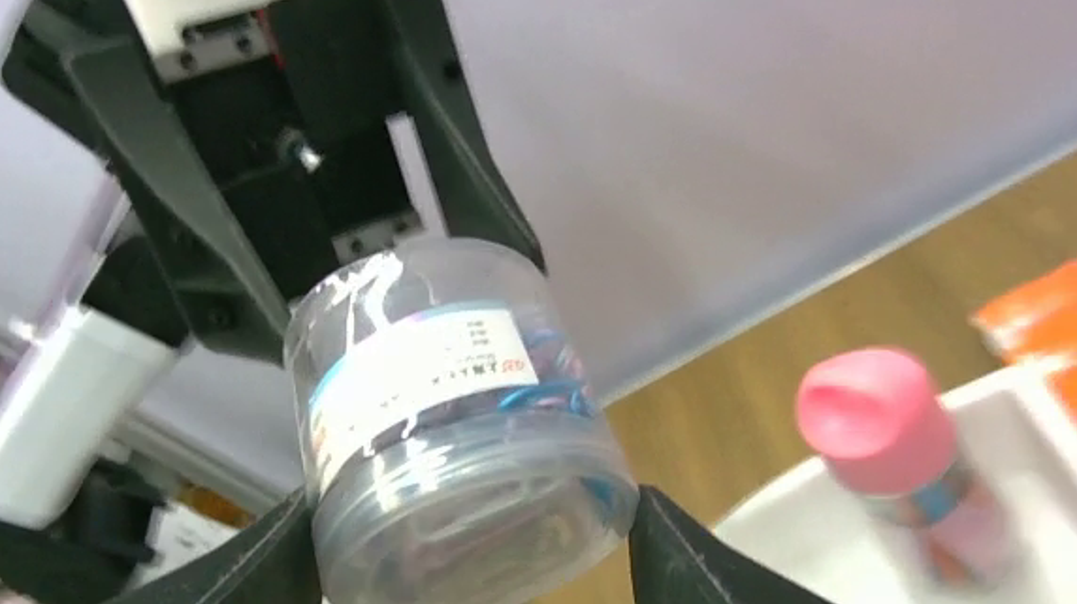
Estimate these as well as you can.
Query: I'm about to grab the pink-capped tube. How wide is it? Round it. Spell it out.
Result: three centimetres
Query: Report the depth value at the pink-capped tube. Round it. Spell it out.
Result: twenty-three centimetres
